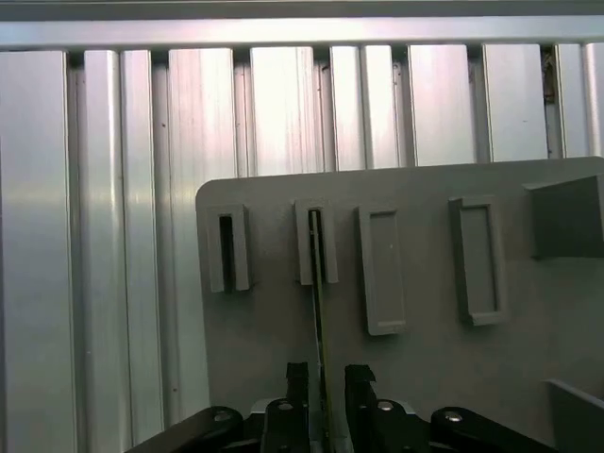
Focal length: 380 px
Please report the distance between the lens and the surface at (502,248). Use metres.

roughly 0.170 m

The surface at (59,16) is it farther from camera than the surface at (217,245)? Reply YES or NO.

YES

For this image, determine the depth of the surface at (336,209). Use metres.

roughly 0.174 m

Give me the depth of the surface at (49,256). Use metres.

roughly 0.175 m

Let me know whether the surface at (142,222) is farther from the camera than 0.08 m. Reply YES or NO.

YES

